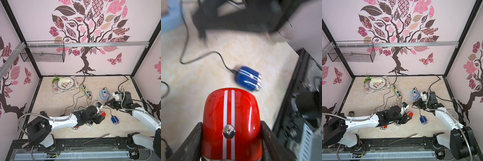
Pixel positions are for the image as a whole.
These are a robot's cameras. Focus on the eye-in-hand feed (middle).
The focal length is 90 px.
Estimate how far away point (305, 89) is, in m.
0.35
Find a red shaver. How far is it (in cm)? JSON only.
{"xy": [230, 108], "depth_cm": 7.9}
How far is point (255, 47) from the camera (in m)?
0.33
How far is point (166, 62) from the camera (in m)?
0.20
